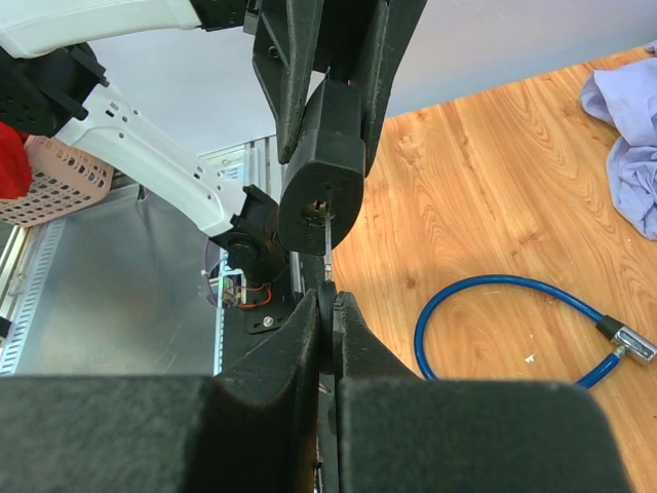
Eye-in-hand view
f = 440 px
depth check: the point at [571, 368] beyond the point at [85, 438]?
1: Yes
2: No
1: Yes
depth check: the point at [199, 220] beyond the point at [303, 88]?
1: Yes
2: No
1: Yes
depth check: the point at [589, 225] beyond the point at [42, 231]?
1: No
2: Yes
1: No
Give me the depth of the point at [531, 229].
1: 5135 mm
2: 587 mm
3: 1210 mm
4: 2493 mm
2: 587 mm
